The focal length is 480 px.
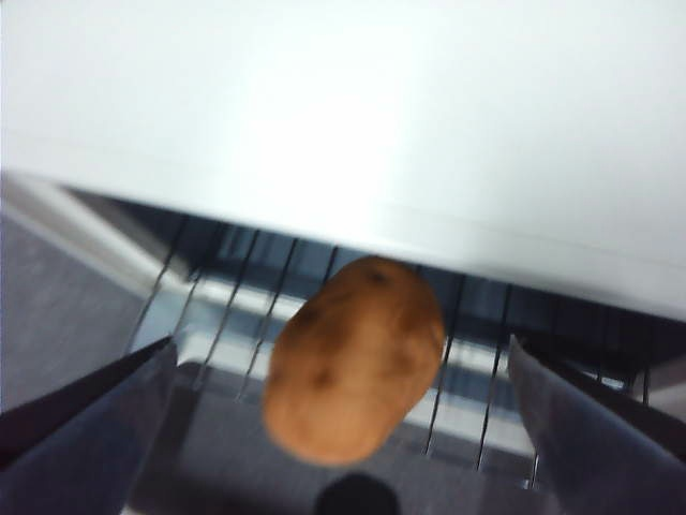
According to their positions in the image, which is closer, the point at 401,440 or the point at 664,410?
the point at 664,410

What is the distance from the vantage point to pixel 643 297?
116 millimetres

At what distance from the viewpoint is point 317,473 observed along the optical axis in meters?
0.29

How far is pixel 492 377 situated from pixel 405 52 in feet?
0.60

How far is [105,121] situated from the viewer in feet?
0.48

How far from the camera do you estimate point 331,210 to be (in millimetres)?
128

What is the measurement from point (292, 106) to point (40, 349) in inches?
11.79

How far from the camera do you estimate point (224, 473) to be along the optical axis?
297 millimetres

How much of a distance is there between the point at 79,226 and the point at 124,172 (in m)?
0.10

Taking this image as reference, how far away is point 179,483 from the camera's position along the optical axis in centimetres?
29.8

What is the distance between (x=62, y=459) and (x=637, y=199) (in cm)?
13.4

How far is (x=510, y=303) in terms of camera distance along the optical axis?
0.889ft

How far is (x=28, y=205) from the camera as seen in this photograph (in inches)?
7.81

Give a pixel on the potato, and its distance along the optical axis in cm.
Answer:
(356,357), 17.5 cm

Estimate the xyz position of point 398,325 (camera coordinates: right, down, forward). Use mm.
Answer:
(17, 26, 181)

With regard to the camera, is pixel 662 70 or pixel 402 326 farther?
pixel 402 326

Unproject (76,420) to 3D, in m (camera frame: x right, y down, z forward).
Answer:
(-0.049, 0.029, 0.086)

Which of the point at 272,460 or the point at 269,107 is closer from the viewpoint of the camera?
the point at 269,107
